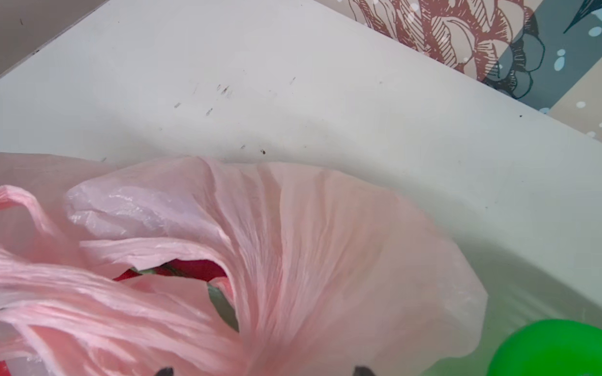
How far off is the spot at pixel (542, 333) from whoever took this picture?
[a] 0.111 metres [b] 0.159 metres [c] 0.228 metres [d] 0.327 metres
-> c
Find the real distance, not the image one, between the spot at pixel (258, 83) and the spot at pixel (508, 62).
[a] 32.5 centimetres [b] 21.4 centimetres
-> a
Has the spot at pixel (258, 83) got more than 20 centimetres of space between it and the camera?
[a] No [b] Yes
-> b
